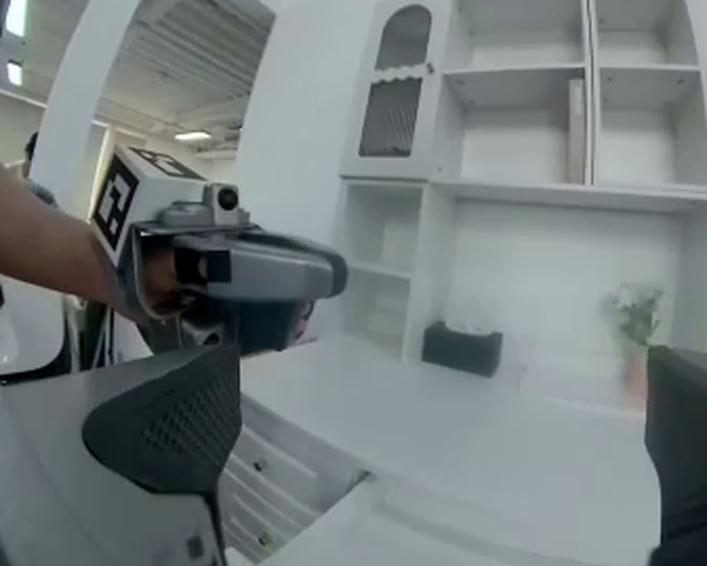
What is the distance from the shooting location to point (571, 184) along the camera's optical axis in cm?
56.3

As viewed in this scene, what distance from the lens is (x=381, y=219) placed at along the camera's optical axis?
43.49 inches

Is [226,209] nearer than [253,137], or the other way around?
[226,209]

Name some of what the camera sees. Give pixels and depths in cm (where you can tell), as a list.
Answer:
- small potted plant [634,329]: 59.7 cm
- dark tissue box [459,346]: 84.7 cm
- drawer [402,550]

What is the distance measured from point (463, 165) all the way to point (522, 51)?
0.465 m

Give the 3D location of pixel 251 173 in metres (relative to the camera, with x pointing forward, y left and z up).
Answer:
(1.568, 0.533, 0.525)

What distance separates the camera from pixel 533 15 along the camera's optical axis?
2.164 feet

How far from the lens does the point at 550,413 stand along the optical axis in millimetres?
606

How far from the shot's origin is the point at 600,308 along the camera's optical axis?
729 mm

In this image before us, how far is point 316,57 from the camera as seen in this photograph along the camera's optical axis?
130.1 cm

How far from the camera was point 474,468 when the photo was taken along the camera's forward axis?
0.465 metres

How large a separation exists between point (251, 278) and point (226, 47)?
287.5 cm

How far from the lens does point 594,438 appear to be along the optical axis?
491mm

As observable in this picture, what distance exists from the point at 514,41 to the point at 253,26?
179.2 cm

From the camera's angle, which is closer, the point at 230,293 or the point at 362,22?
the point at 230,293

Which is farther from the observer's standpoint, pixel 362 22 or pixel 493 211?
pixel 362 22

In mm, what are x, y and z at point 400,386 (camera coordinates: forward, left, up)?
(747, -102, -240)

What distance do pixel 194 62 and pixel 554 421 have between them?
3544mm
